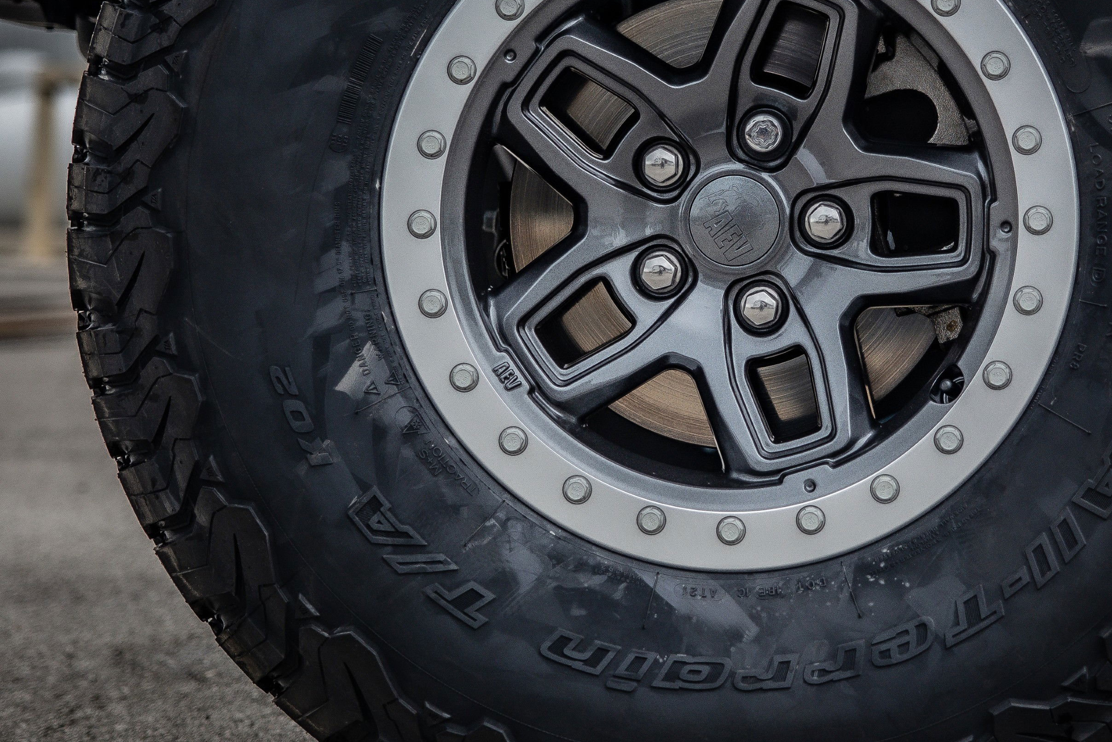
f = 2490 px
I'd like to know the distance between point (288, 379) and the bfgoodrich all-terrain ko2 tire near (735, 219). [meters] Roughly is fine.
They're about 0.3 m apart.
How far back from the lens is the beadlock ring, in meters? Roughly is fine.
1.6 m from the camera.
how far away is the bfgoodrich all-terrain ko2 tire near (735, 219) from the camera in this shot
[meters] Roughly is fine.
It's about 1.6 m away.
From where this photo was taken, how far away is the brake rotor, in meters? Roughly is fine.
That's 1.7 m.
Depth estimate for point (288, 379), please. [meters] Roughly is fine.
Maybe 1.6 m.
